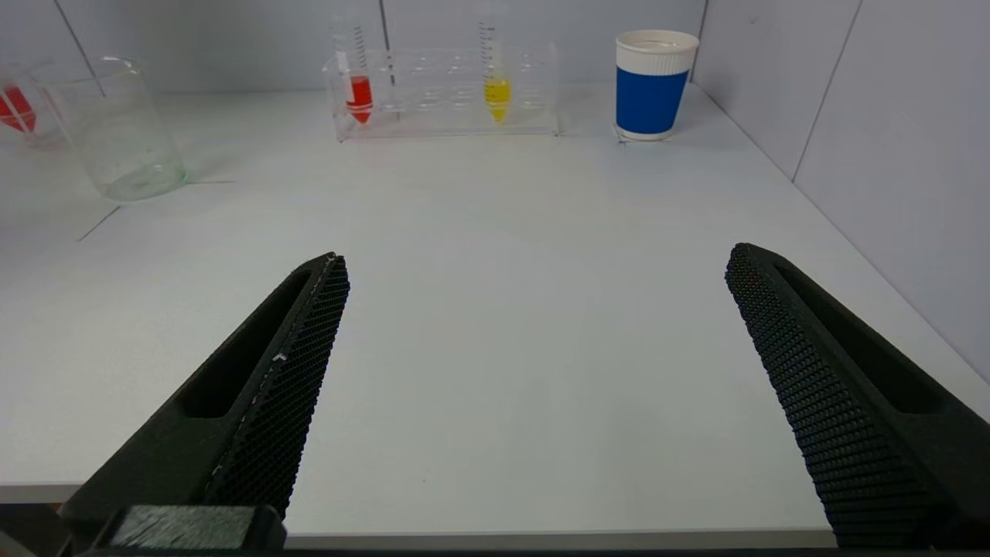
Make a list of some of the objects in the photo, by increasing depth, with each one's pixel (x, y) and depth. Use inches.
clear glass beaker: [108, 114]; 15.5 in
blue paper cup: [653, 66]; 17.8 in
tube with yellow liquid: [497, 84]; 20.4 in
clear test tube rack: [425, 92]; 23.1 in
tube with red liquid: [347, 28]; 24.4 in

